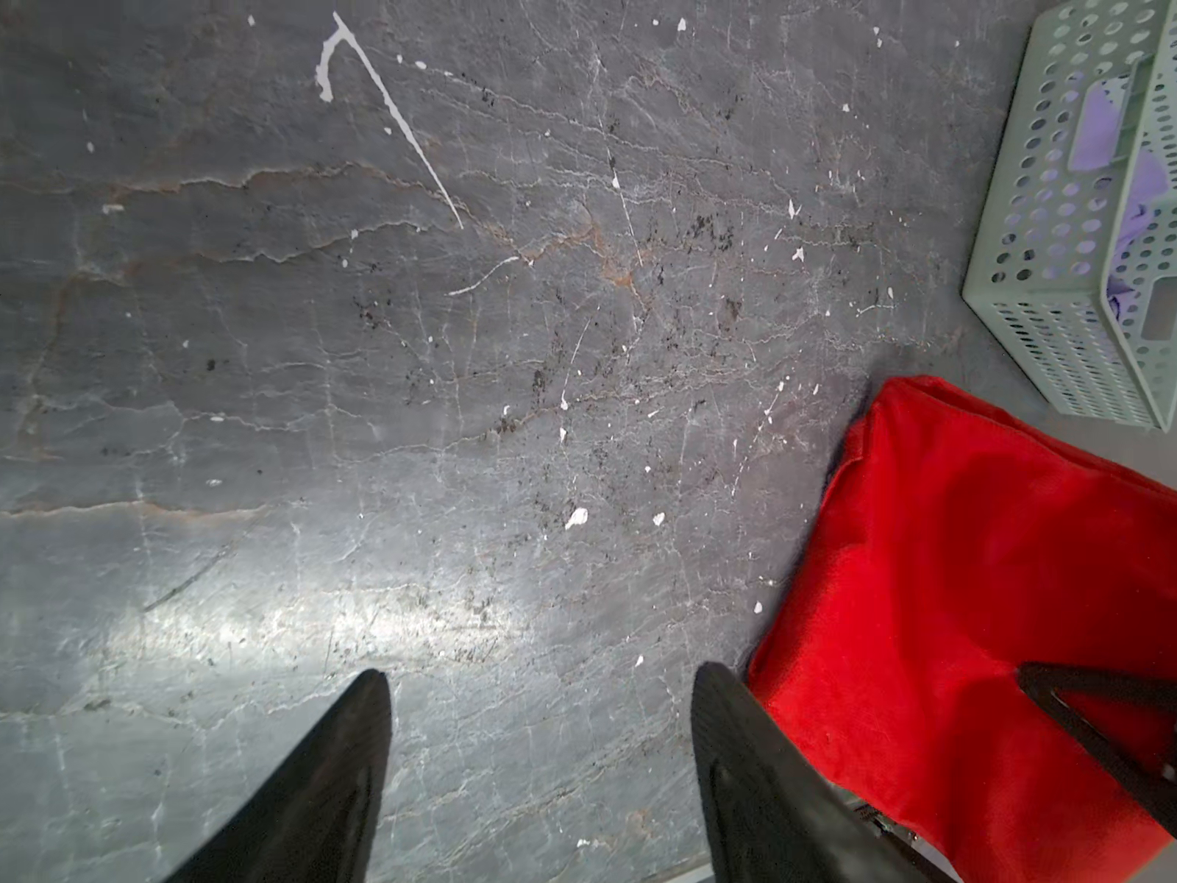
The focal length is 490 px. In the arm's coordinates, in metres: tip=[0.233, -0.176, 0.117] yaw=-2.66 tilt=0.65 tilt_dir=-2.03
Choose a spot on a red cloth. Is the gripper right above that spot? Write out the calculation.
Red cloth: pixel (993, 553)
Going straight down, the gripper lands at: (390, 542)
Error right in the picture ≈ 0.320 m
Error up in the picture ≈ -0.040 m
Picture right, in the arm's axes = (cos(yaw), sin(yaw)) = (cos(-2.66), sin(-2.66)) = (-0.886, -0.463)
Picture up, in the arm's axes = (-sin(yaw), cos(yaw)) = (0.463, -0.886)
Move = error right × picture right + error up × picture up = 0.320 × (-0.886, -0.463) + (-0.040) × (0.463, -0.886) = (-0.302, -0.113) m
Target = tip + move = (0.233, -0.176) + (-0.302, -0.113) = (-0.069, -0.289) m
Length of the move = √((-0.302)² + (-0.113)²) = 0.322 m
Lined up (within 0.02 m)? 0.322 ≥ 0.02, so no
